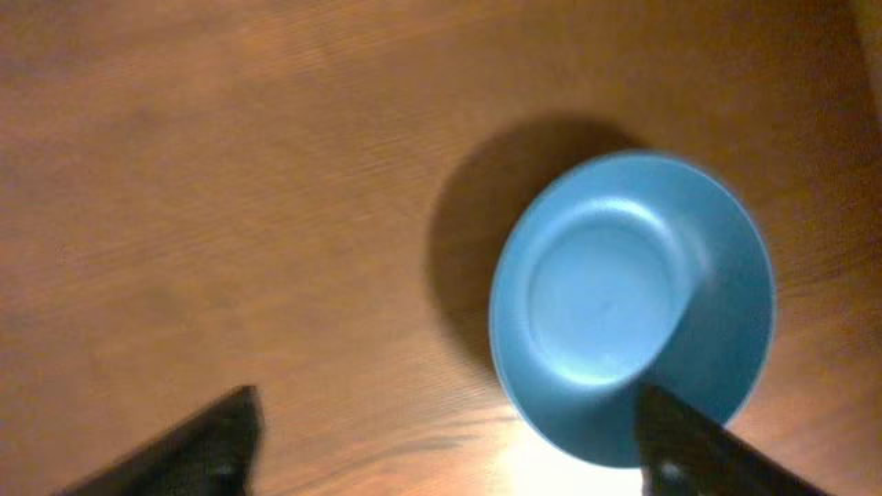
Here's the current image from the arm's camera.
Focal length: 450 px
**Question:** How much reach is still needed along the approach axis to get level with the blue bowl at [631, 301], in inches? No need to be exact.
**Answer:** roughly 8 in

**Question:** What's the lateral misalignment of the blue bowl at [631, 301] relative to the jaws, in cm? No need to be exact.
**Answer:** 14 cm to the right

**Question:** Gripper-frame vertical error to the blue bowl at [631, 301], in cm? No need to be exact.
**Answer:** 10 cm down

